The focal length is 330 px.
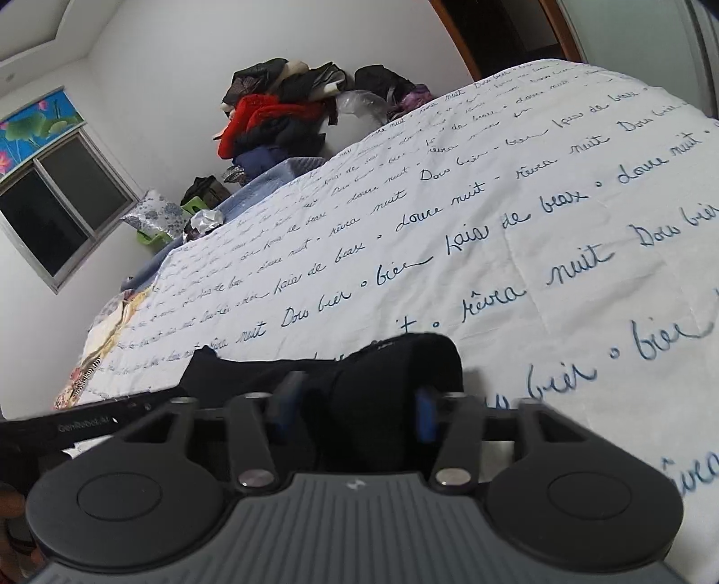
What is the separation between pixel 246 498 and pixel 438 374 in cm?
9.6

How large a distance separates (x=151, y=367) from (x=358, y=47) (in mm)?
2295

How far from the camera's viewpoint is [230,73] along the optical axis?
1994 millimetres

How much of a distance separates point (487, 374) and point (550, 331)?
0.122 ft

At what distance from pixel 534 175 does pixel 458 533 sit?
0.829 ft

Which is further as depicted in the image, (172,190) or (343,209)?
(172,190)

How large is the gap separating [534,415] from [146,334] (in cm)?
67.5

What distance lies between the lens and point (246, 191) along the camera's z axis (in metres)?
1.11

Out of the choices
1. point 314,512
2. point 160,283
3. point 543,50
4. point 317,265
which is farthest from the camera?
point 543,50

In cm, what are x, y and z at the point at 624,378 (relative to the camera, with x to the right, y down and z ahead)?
(11.3, 3.2, 10.6)

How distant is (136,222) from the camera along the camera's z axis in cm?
220.6

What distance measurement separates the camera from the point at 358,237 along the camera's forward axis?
12.41 inches

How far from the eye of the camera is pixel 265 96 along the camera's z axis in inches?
65.09

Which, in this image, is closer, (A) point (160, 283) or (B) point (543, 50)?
(A) point (160, 283)

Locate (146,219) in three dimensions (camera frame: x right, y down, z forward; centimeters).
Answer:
(-168.1, -67.8, 222.0)

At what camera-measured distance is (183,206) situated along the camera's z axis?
2.52 meters

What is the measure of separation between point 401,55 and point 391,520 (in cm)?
244.2

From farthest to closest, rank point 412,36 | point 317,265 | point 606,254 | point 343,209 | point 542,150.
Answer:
point 412,36 → point 343,209 → point 317,265 → point 542,150 → point 606,254

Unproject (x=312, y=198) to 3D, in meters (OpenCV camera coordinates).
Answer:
(-0.070, -0.165, 0.500)

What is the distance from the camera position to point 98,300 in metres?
2.01

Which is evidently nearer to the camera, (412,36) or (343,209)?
(343,209)

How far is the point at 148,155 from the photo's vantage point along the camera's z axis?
2536 millimetres

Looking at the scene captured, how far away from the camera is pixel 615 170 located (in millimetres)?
167
